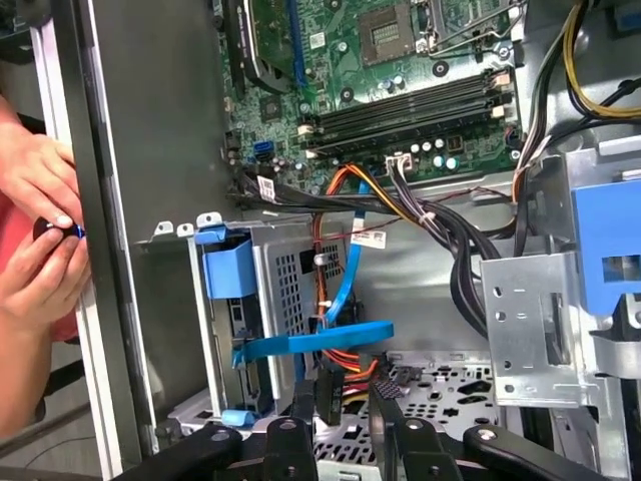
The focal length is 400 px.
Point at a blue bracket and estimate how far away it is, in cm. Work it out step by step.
Location: (606, 209)
Opposite edges: (606, 184), (616, 303)
Apparent span = sqrt((616 - 606)^2 + (303 - 184)^2) = 119 px
True span: about 4.2 cm
Distance = focal length * true span / apparent span = 400 * 4.2 / 119 = 14.1 cm
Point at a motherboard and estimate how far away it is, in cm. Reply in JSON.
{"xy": [337, 82], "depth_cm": 33.2}
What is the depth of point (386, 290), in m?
0.348
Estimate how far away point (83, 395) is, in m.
1.530
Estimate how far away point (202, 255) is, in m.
0.234
